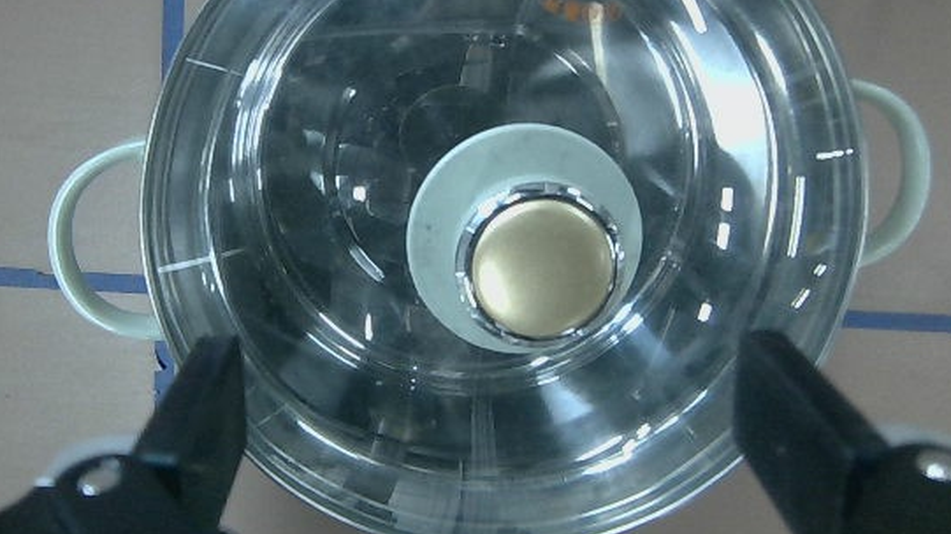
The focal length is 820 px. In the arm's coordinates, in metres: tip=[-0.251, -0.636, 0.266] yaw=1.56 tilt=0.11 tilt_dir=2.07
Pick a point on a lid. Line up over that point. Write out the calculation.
Lid: at (505, 130)
Spot straight below the gripper: (455, 274)
Gap right in the picture ≈ 0.017 m
Gap up in the picture ≈ 0.034 m
Picture right, in the arm's axes = (cos(yaw), sin(yaw)) = (cos(1.56), sin(1.56)) = (0.011, 1.000)
Picture up, in the arm's axes = (-sin(yaw), cos(yaw)) = (-1.000, 0.011)
Move = gap right · picture right + gap up · picture up = 0.017 · (0.011, 1.000) + 0.034 · (-1.000, 0.011) = (-0.034, 0.017) m
New position = tip + move = (-0.251, -0.636) + (-0.034, 0.017) = (-0.285, -0.619) m
Length of the move = √((-0.034)² + 0.017²) = 0.038 m
Lined up before moving (within 0.02 m)? 0.038 ≥ 0.02, so no
